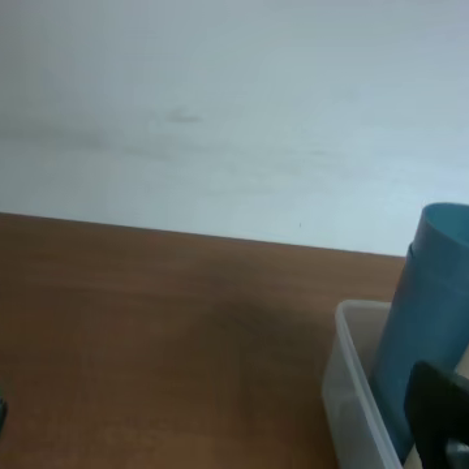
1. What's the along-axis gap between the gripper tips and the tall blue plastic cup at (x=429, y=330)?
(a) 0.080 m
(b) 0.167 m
b
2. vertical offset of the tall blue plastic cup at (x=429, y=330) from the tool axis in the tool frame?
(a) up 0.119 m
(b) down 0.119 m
b
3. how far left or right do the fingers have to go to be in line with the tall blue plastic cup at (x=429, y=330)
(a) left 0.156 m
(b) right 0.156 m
b
